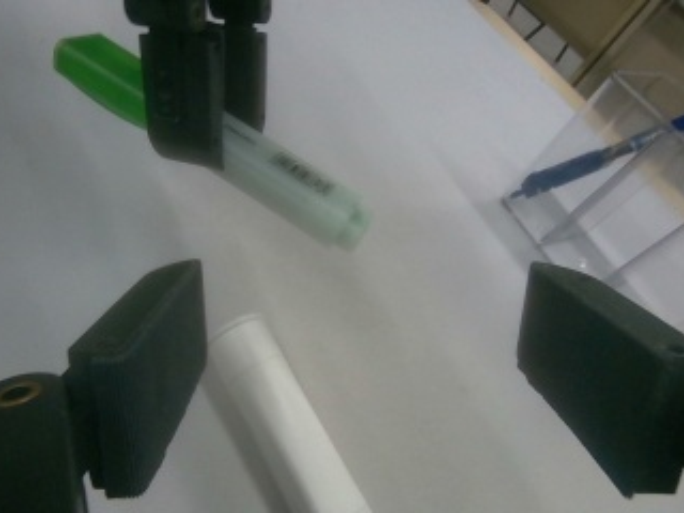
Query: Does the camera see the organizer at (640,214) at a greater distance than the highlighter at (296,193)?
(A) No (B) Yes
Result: (B) Yes
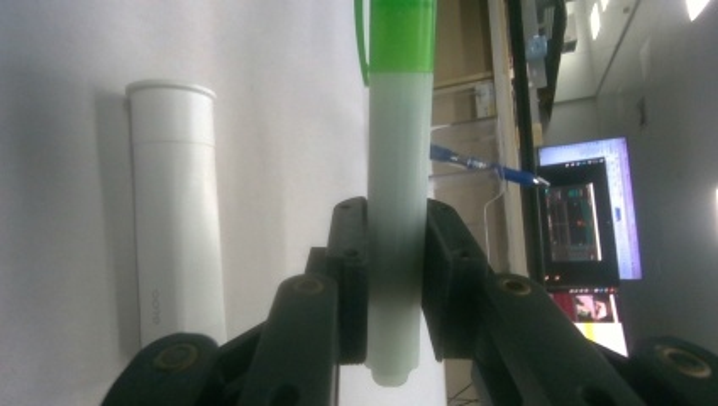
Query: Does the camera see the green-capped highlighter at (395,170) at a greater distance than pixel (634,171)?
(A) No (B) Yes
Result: (A) No
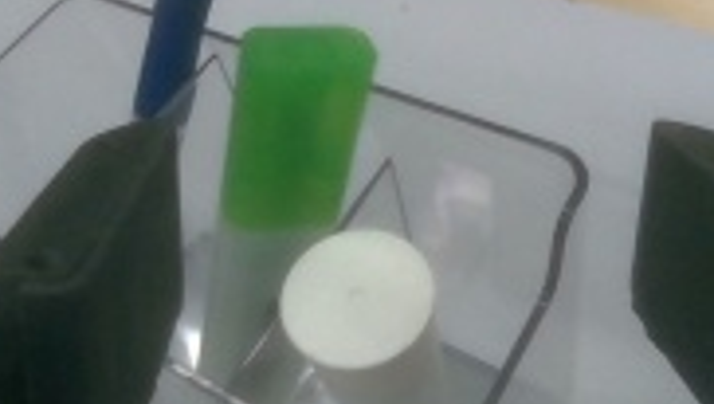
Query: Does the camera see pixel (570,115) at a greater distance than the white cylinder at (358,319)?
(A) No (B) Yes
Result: (B) Yes
